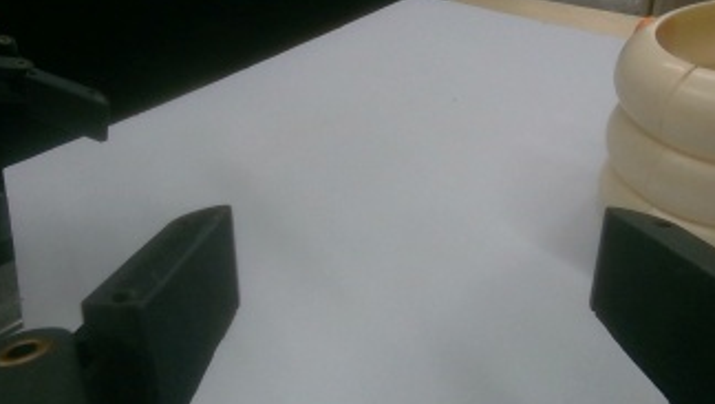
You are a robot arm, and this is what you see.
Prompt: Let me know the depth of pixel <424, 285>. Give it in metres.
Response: ~0.25 m

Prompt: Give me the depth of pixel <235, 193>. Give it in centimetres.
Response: ~35 cm

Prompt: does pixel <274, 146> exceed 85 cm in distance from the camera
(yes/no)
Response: no

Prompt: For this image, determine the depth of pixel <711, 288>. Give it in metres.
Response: ~0.07 m

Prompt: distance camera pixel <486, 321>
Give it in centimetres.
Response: ~23 cm

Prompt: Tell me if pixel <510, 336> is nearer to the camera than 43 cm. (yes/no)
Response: yes

